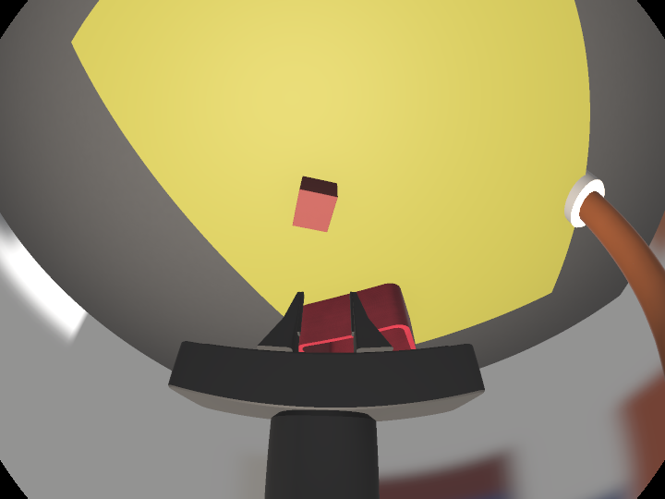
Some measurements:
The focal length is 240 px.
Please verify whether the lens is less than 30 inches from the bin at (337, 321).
Yes.

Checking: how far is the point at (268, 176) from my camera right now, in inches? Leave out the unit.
9.4

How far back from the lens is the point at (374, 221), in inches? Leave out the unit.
10.9

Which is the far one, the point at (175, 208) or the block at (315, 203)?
point at (175, 208)

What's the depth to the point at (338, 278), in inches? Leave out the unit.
13.5

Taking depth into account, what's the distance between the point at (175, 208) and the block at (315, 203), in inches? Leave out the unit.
57.8

